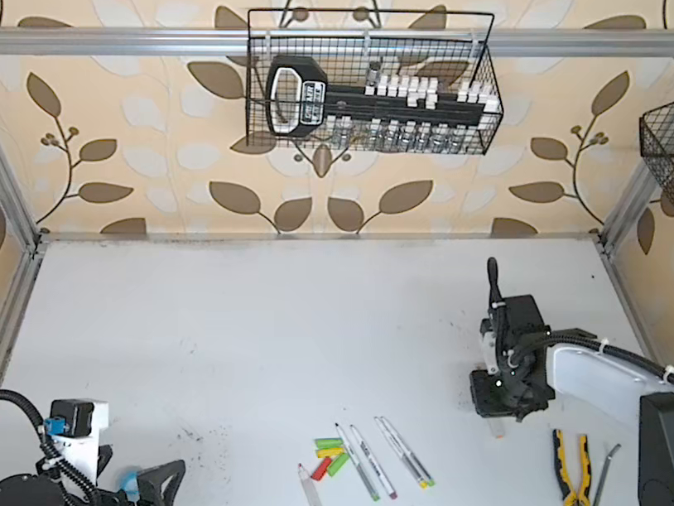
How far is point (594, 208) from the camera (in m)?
1.219
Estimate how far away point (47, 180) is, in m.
1.184
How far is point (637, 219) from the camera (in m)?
1.197
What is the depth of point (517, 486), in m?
0.910
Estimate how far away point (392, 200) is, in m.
1.209
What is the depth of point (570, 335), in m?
0.707
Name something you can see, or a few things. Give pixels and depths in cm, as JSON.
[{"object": "yellow black pliers", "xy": [580, 502], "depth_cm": 86.7}]
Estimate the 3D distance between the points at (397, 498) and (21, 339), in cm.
70.7
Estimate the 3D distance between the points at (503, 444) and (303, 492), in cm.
31.7
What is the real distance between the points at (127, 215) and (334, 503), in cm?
70.1
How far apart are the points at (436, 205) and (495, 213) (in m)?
0.126
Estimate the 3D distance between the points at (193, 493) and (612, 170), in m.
0.943
